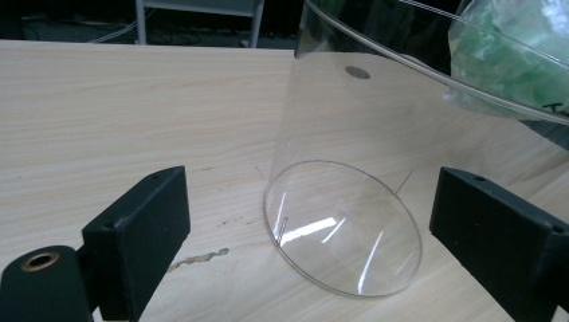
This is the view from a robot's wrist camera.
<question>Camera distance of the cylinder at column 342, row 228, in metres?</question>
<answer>0.163 m</answer>
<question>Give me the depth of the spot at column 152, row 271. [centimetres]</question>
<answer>7.2 cm</answer>
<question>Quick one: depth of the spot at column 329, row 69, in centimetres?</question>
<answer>12.1 cm</answer>
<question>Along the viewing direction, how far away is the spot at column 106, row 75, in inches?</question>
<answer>12.9 in</answer>
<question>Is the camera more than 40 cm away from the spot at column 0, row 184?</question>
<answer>No</answer>
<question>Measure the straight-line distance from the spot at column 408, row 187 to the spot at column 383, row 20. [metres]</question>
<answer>0.121 m</answer>
